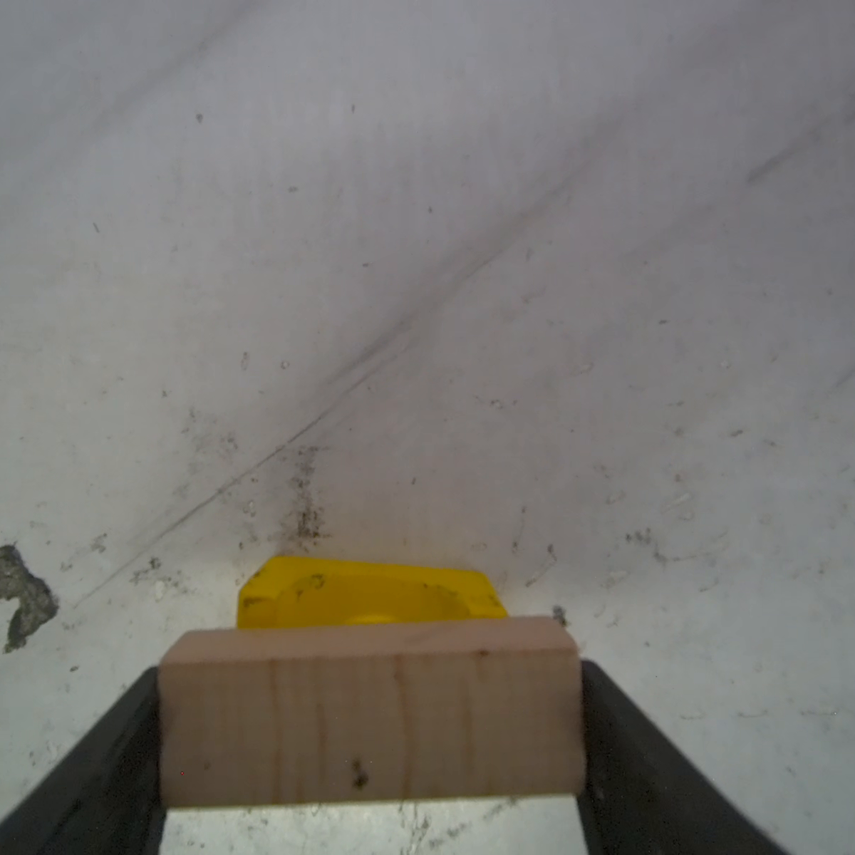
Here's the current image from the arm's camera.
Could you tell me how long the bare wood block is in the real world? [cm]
6.9 cm

